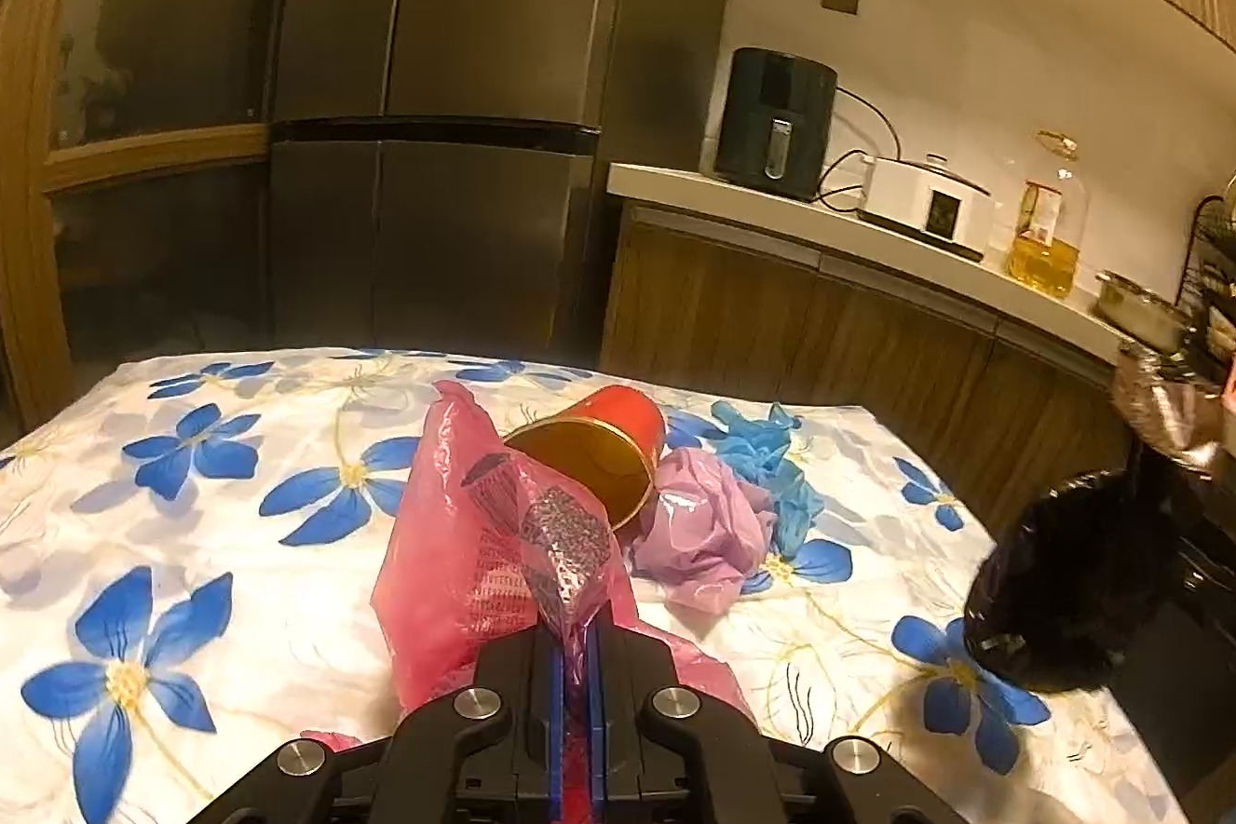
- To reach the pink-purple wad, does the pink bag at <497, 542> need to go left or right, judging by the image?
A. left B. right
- B
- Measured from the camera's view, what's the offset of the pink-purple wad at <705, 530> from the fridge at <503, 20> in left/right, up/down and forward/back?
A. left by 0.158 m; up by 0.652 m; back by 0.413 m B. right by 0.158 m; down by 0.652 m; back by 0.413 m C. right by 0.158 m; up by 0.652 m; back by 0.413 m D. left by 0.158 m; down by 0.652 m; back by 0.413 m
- B
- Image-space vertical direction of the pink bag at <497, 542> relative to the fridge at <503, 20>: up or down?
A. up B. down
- B
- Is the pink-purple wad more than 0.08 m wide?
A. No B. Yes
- A
